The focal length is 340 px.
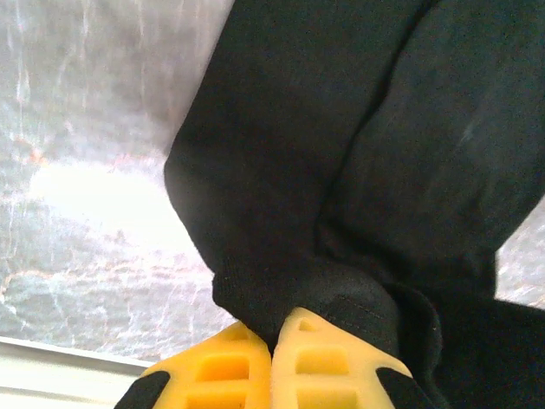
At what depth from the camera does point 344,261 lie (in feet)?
0.660

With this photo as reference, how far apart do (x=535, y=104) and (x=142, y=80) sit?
21.7 cm

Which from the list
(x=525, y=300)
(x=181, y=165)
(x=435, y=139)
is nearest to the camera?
(x=181, y=165)

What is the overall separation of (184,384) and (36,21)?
0.139 m

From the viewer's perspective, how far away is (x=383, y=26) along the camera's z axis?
0.525 ft

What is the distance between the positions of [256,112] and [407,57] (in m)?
0.081

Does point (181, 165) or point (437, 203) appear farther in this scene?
point (437, 203)

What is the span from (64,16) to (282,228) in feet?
0.426

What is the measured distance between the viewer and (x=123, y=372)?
199mm

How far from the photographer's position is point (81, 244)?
162 millimetres

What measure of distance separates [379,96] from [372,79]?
0.034ft

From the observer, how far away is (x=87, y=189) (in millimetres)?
153

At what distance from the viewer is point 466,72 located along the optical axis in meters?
0.181

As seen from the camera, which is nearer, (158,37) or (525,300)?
(158,37)

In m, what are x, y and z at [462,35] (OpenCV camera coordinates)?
(0.096, -0.086, 0.173)

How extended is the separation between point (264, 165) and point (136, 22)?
3.19 inches

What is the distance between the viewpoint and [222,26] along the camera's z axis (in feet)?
0.467

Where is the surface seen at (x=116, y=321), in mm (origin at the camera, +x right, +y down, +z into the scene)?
(-85, 64, 184)

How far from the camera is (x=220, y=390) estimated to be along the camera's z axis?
0.195ft

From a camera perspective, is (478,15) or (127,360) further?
(127,360)

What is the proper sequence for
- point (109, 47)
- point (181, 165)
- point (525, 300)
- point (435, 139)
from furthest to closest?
point (525, 300)
point (435, 139)
point (181, 165)
point (109, 47)

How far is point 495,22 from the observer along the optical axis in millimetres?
175

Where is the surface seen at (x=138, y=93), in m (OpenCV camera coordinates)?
(-0.057, -0.047, 0.143)
